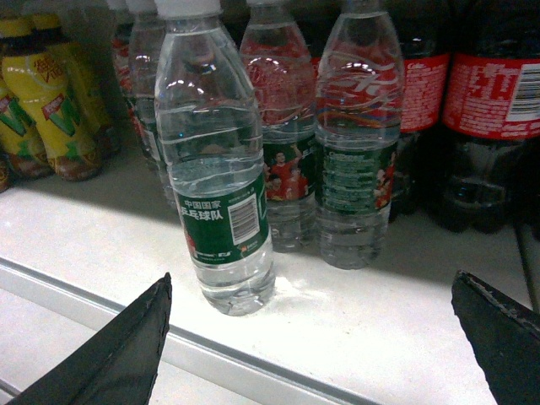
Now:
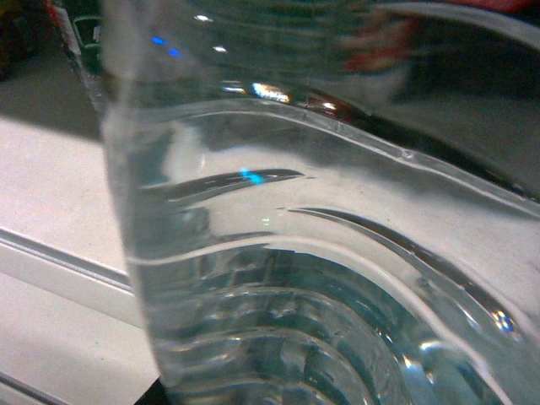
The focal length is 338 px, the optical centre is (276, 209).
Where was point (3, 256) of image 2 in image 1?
[101, 316]
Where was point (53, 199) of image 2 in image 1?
[136, 270]
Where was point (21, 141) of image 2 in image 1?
[110, 223]
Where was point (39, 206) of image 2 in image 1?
[125, 276]
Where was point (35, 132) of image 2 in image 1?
[120, 215]
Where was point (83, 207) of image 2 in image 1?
[158, 276]
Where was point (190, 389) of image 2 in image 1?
on the gripper
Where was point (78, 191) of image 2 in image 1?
[154, 262]
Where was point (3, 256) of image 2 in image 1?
[101, 317]
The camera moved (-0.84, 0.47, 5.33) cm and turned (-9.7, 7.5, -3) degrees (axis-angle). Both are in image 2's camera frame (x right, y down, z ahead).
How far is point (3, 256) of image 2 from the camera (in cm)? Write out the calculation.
Same point in image 1: (101, 316)
Lens distortion: small
Corrected for the turn = (101, 316) rotated by (9.7, -7.5, 3) degrees = (44, 251)
Parallax in x = 44 − 3 = 41 px
Pixels from centre = 44 − 276 = -232 px
Depth = (focal length × move right − pixels from centre × move ahead) ÷ parallax = (338 × (-0.84) − (-232) × 5.33) ÷ 41 = (-283.92 − (-1236.56)) ÷ 41 = 952.64 ÷ 41 = 23.2 cm
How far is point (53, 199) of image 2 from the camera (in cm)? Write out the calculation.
Same point in image 1: (136, 270)
Lens distortion: small
Corrected for the turn = (136, 270) rotated by (9.7, -7.5, 3) degrees = (82, 205)
Parallax in x = 82 − 53 = 29 px
Pixels from centre = 82 − 276 = -194 px
Depth = (focal length × move right − pixels from centre × move ahead) ÷ parallax = (338 × (-0.84) − (-194) × 5.33) ÷ 29 = (-283.92 − (-1034.02)) ÷ 29 = 750.1 ÷ 29 = 25.9 cm
